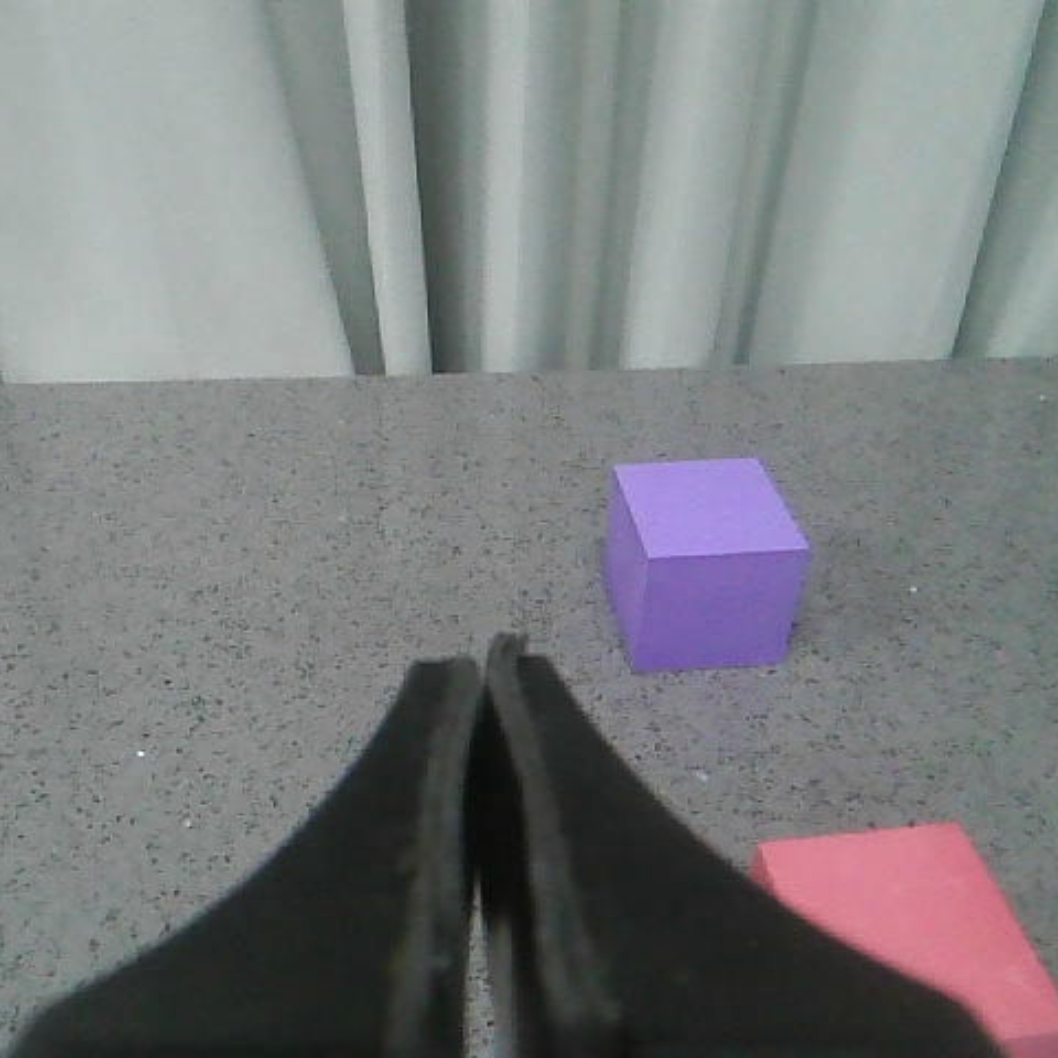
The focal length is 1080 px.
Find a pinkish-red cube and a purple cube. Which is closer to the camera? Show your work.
Pinkish-red cube: at (909, 893), depth: about 28.1 cm
Purple cube: at (708, 549), depth: about 39.4 cm
Comparison: 28.1 < 39.4
Closer: pinkish-red cube
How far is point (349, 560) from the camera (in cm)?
48.2
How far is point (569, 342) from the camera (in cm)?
65.7
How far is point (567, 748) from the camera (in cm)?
9.5
